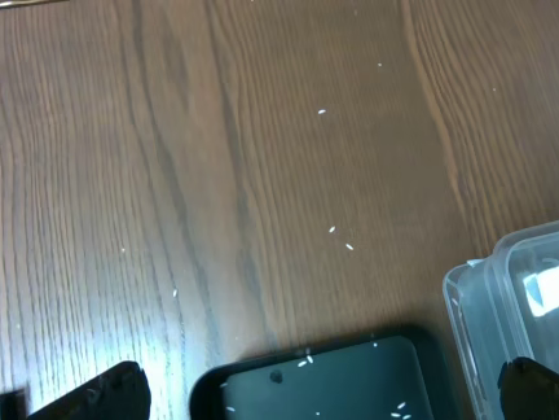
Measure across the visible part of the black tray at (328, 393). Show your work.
Real size ≈ 20.7 cm
Edges: (190, 396), (453, 396)
Apparent size = 453 - 190 = 263 px
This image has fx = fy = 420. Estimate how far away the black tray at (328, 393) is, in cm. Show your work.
Depth = focal length * real size / apparent size = 420 * 20.7 / 263 = 33.1 cm
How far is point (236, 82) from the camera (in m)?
0.39
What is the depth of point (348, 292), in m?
0.35
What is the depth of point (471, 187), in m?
0.38
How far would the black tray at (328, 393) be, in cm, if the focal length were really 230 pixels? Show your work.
Depth = focal length * real size / apparent size = 230 * 20.7 / 263 = 18.1 cm
